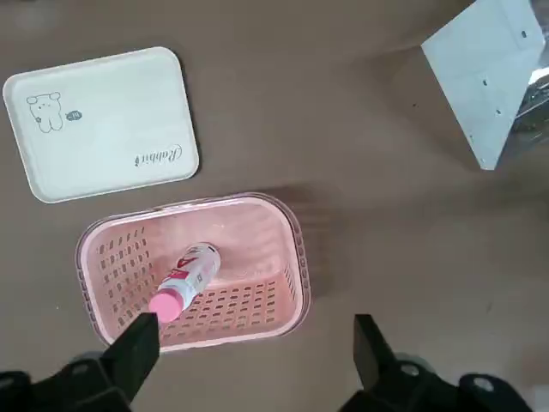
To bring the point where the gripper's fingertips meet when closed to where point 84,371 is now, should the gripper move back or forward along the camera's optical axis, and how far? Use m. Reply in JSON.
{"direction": "back", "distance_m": 0.060}

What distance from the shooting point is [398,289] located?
2.002ft

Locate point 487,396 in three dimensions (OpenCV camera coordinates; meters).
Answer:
(0.054, 0.047, 0.085)

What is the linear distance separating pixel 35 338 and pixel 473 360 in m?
0.844

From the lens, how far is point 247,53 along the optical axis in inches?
21.68

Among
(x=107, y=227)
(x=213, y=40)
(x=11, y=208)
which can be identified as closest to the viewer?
(x=107, y=227)

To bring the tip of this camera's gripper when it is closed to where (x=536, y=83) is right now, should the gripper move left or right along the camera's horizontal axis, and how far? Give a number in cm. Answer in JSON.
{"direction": "right", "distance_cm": 31.6}

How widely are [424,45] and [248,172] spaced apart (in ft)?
1.166

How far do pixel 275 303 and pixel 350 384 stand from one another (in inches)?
10.88

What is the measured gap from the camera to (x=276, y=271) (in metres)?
0.603

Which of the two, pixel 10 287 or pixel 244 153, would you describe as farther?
pixel 10 287

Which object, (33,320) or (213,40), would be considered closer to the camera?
(213,40)

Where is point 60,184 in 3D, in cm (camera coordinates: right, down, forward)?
(-38.5, -4.6, 59.0)

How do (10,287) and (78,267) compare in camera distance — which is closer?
(78,267)

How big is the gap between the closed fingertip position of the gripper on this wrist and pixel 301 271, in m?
0.276

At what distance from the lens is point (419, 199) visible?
58.3cm

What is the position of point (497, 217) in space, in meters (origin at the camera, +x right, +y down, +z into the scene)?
(0.392, 0.012, 0.585)

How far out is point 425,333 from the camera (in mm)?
623

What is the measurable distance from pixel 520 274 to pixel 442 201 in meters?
0.203

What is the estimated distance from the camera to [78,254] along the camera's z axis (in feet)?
1.421

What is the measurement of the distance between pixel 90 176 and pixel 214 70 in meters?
0.286

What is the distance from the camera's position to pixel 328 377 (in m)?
0.641

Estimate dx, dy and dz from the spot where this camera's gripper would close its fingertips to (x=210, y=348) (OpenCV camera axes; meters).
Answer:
(-0.117, 0.215, 0.481)

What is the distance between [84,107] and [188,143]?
18.9 cm

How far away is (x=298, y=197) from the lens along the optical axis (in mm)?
587

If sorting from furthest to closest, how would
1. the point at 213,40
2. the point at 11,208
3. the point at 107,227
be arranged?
1. the point at 11,208
2. the point at 213,40
3. the point at 107,227

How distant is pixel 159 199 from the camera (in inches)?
23.33
